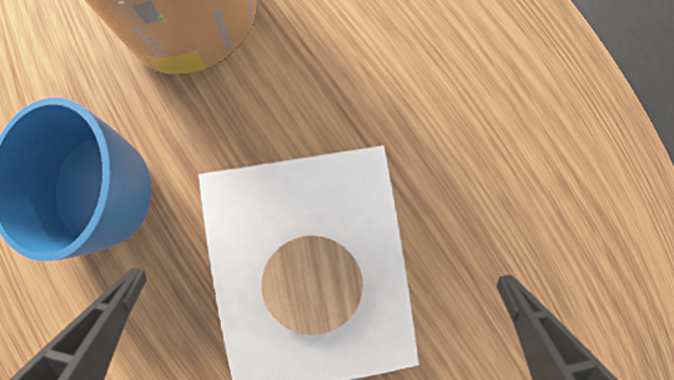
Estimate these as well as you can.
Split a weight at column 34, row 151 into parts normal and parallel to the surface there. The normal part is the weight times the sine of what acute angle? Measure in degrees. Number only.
5
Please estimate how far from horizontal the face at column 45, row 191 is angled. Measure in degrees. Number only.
84
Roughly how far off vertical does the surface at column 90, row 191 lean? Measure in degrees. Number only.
90
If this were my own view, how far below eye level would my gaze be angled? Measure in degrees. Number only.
83
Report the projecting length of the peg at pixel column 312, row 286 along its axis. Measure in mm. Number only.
6
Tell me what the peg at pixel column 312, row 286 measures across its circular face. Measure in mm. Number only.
38
